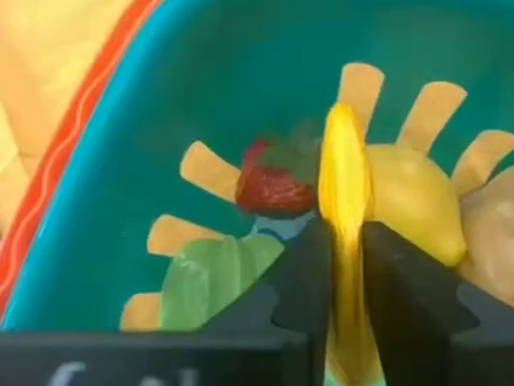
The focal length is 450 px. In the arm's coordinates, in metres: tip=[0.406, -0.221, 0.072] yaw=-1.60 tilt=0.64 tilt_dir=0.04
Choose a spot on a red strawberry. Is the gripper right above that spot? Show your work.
Red strawberry: pixel (272, 186)
Spot straight below the gripper: (343, 252)
Error right in the image: about -0.024 m
Error up in the image: about 0.029 m
Image right, in the arm's axes = (cos(yaw), sin(yaw)) = (cos(-1.60), sin(-1.60)) = (-0.029, -1.000)
Image up, in the arm's axes = (-sin(yaw), cos(yaw)) = (1.000, -0.029)
Move = error right * image right + error up * image up = -0.024 * (-0.029, -1.000) + 0.029 * (1.000, -0.029) = (0.030, 0.023) m
Goal = tip + move = (0.406, -0.221) + (0.030, 0.023) = (0.436, -0.198) m
Distance to move = sqrt(0.030^2 + 0.023^2) = 0.038 m
Lined up (within 0.02 m)? 0.038 >= 0.02, so no
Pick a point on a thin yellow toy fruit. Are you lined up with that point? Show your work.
Thin yellow toy fruit: pixel (342, 193)
Spot straight below the gripper: (343, 252)
Error right in the image: about 0.000 m
Error up in the image: about 0.013 m
Image right, in the arm's axes = (cos(yaw), sin(yaw)) = (cos(-1.60), sin(-1.60)) = (-0.029, -1.000)
Image up, in the arm's axes = (-sin(yaw), cos(yaw)) = (1.000, -0.029)
Move = error right * image right + error up * image up = 0.000 * (-0.029, -1.000) + 0.013 * (1.000, -0.029) = (0.013, 0.000) m
Goal = tip + move = (0.406, -0.221) + (0.013, 0.000) = (0.419, -0.221) m
Distance to move = sqrt(0.013^2 + 0.000^2) = 0.013 m
Lined up (within 0.02 m)? 0.013 < 0.02, so yes
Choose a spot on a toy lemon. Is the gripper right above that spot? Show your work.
Toy lemon: pixel (414, 199)
Spot straight below the gripper: (343, 252)
Error right in the image: about 0.024 m
Error up in the image: about 0.021 m
Image right, in the arm's axes = (cos(yaw), sin(yaw)) = (cos(-1.60), sin(-1.60)) = (-0.029, -1.000)
Image up, in the arm's axes = (-sin(yaw), cos(yaw)) = (1.000, -0.029)
Move = error right * image right + error up * image up = 0.024 * (-0.029, -1.000) + 0.021 * (1.000, -0.029) = (0.020, -0.025) m
Goal = tip + move = (0.406, -0.221) + (0.020, -0.025) = (0.426, -0.246) m
Distance to move = sqrt(0.020^2 + (-0.025)^2) = 0.032 m
Lined up (within 0.02 m)? 0.032 >= 0.02, so no
